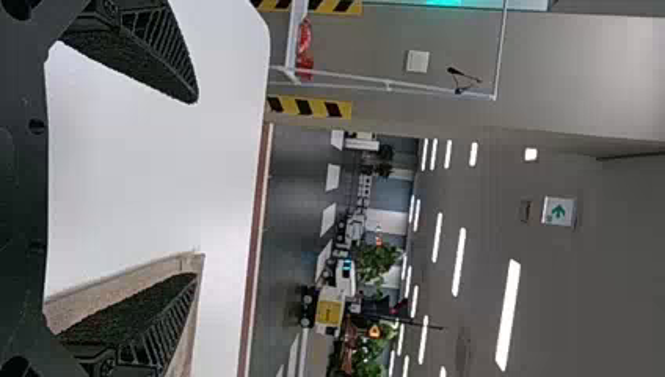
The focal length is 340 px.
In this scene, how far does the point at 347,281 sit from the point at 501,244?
12.061 feet

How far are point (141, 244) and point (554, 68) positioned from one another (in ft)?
7.42

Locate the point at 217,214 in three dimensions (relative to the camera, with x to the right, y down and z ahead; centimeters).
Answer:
(-16.1, 3.8, 47.3)

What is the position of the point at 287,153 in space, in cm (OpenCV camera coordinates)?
(-49.7, -37.5, 377.0)

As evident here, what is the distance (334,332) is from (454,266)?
108.23 inches

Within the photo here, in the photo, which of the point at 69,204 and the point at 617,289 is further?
the point at 617,289

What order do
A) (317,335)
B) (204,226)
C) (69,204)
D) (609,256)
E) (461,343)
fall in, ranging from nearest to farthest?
(69,204)
(204,226)
(609,256)
(461,343)
(317,335)

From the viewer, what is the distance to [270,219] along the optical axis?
344.0 cm

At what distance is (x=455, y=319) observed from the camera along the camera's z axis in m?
6.07

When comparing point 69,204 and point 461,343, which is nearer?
point 69,204

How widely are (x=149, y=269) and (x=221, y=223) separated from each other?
0.16m

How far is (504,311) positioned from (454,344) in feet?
7.89

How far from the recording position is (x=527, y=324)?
343.1 centimetres

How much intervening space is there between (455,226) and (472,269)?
1.60m

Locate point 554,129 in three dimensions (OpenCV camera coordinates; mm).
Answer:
(1260, -326, 1915)

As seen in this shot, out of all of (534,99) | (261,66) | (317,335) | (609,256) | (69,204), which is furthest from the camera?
(317,335)

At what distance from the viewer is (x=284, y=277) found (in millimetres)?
4275

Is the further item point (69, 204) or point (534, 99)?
point (534, 99)

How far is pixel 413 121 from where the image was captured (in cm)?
206.1

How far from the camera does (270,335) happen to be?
153.92 inches

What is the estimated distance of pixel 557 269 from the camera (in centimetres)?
302.0

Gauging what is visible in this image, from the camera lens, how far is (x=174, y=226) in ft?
1.24

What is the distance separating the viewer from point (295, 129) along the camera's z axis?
4.01m
